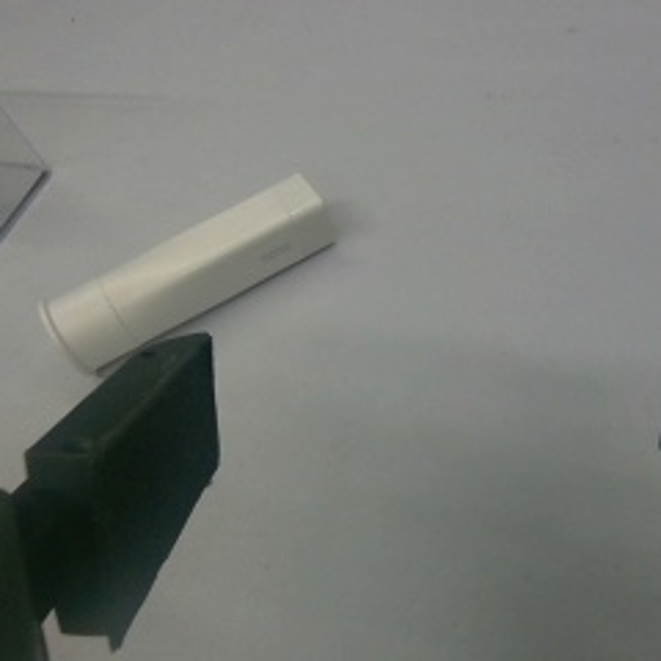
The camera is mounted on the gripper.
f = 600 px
[request] How wide is the tube at (185, 271), so I know how far to open the claw? Answer in a sentence.
[reply] The tube at (185, 271) is approximately 1.0 inches in width.
